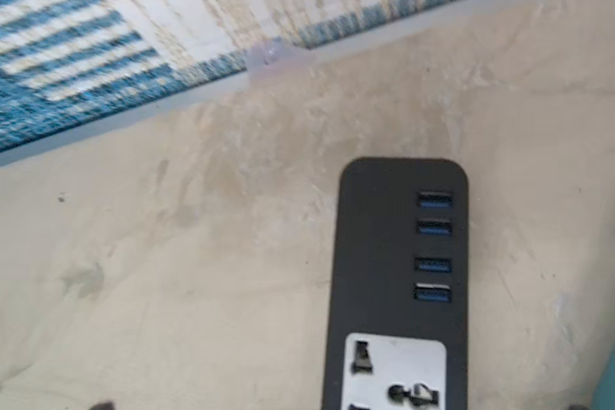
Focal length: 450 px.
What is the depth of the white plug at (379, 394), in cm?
15.4
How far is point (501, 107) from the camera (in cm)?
19.9
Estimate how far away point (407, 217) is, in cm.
16.7
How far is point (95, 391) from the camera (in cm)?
20.2
